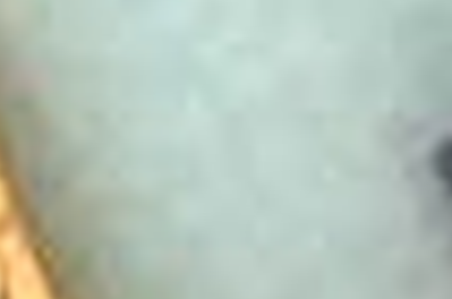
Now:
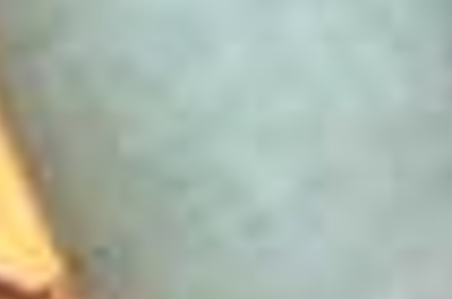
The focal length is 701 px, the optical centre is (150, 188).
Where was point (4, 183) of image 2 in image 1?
[33, 297]
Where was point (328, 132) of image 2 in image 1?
[301, 249]
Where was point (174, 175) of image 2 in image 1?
[175, 290]
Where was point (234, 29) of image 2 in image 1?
[219, 167]
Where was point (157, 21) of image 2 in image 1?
[156, 162]
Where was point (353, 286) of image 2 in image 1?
out of view
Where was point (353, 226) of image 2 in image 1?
out of view
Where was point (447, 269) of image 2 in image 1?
out of view
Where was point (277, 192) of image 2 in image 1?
out of view
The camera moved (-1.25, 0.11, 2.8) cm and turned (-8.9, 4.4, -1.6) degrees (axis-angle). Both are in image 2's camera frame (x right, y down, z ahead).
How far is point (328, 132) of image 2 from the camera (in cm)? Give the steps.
Match in image 1: (301, 249)
Lens distortion: small
Corrected for the turn = (301, 249) rotated by (8.9, -4.4, 1.6) degrees = (245, 143)
Parallax in x = 245 - 328 = -83 px
Pixels from centre = 245 - 150 = 95 px
Depth = (focal length * move right - pixels from centre * move ahead) / parallax = (701 * (-1.25) - 95 * 2.8) / (-83) = (-876.25 - 266) / (-83) = -1142.25 / (-83) = 13.8 cm
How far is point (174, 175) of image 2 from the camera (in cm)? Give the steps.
Match in image 1: (175, 290)
Lens distortion: small
Corrected for the turn = (175, 290) rotated by (8.9, -4.4, 1.6) degrees = (120, 180)
Parallax in x = 120 - 174 = -54 px
Pixels from centre = 120 - 150 = -30 px
Depth = (focal length * move right - pixels from centre * move ahead) / parallax = (701 * (-1.25) - (-30) * 2.8) / (-54) = (-876.25 - (-84)) / (-54) = -792.25 / (-54) = 14.7 cm
